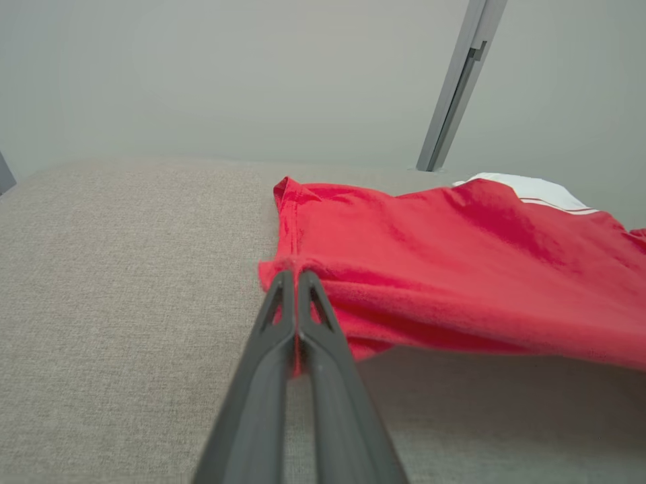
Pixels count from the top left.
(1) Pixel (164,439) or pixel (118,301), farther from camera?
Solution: pixel (118,301)
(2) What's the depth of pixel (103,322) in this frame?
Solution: approx. 9 in
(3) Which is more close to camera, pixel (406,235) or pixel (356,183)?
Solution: pixel (406,235)
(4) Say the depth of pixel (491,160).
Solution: approx. 31 in
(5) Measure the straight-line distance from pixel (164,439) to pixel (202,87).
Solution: approx. 25 in
